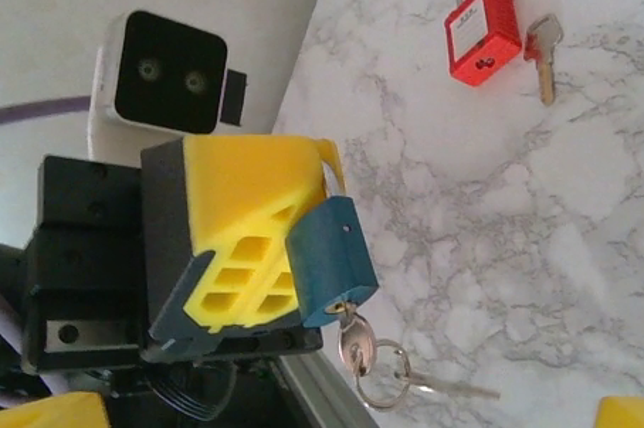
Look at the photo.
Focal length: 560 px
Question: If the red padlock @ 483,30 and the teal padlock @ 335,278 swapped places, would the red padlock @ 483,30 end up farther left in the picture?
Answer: yes

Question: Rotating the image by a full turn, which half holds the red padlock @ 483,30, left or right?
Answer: right

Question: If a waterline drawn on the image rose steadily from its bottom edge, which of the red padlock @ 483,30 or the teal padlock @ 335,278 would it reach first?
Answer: the teal padlock

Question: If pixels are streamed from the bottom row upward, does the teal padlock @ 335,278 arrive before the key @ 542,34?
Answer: yes

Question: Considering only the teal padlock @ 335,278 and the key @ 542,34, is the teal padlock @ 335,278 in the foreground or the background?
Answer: the foreground

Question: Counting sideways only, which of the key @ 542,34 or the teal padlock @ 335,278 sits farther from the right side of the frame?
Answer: the teal padlock

